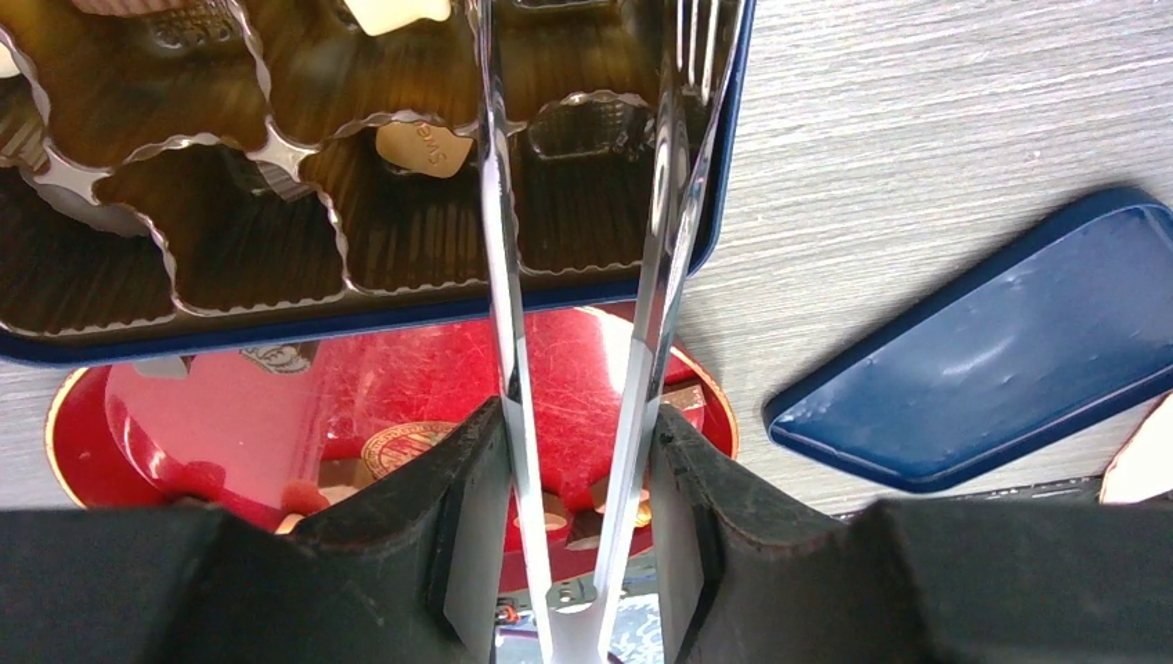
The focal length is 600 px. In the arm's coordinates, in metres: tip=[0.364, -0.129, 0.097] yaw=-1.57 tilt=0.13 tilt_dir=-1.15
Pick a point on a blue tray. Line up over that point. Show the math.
Blue tray: at (31, 352)
Spot straight below the gripper: (550, 219)
Error right in the image ≈ -0.134 m
Error up in the image ≈ 0.010 m (measured in the arm's xy plane; from this camera angle, the point appears below the landing spot)
Image right, in the arm's axes = (cos(yaw), sin(yaw)) = (cos(-1.57), sin(-1.57)) = (0.001, -1.000)
Image up, in the arm's axes = (-sin(yaw), cos(yaw)) = (1.000, 0.001)
Move = error right × image right + error up × image up = -0.134 × (0.001, -1.000) + 0.010 × (1.000, 0.001) = (0.010, 0.134) m
Target = tip + move = (0.364, -0.129) + (0.010, 0.134) = (0.374, 0.005) m
Distance to move = √(0.010² + 0.134²) = 0.134 m
Lined up before the move (within 0.02 m)? 0.134 ≥ 0.02, so no
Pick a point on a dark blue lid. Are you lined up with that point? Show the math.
Dark blue lid: at (1032, 349)
Spot straight below the gripper: (550, 219)
Error right in the image ≈ 0.235 m
Error up in the image ≈ -0.098 m
Image right, in the arm's axes = (cos(yaw), sin(yaw)) = (cos(-1.57), sin(-1.57)) = (0.001, -1.000)
Image up, in the arm's axes = (-sin(yaw), cos(yaw)) = (1.000, 0.001)
Move = error right × image right + error up × image up = 0.235 × (0.001, -1.000) + (-0.098) × (1.000, 0.001) = (-0.098, -0.235) m
Target = tip + move = (0.364, -0.129) + (-0.098, -0.235) = (0.266, -0.364) m
Distance to move = √((-0.098)² + (-0.235)²) = 0.255 m
Lined up (within 0.02 m)? 0.255 ≥ 0.02, so no
